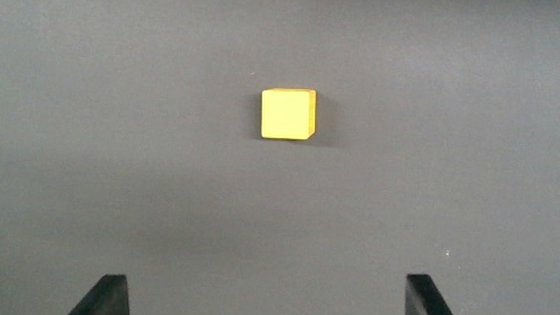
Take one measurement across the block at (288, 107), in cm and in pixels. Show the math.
True size ≈ 5.2 cm
Opposite edges: (288, 88), (288, 138)
Size in the image = 138 - 88 = 50 px
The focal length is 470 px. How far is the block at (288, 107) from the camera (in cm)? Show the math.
Distance = focal length · true size / size in the image = 470 · 5.2 / 50 = 48.9 cm
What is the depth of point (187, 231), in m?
0.566
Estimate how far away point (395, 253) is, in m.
0.550
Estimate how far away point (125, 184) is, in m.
0.565
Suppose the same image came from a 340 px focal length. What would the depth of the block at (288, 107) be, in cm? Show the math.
Distance = focal length · true size / size in the image = 340 · 5.2 / 50 = 35.4 cm
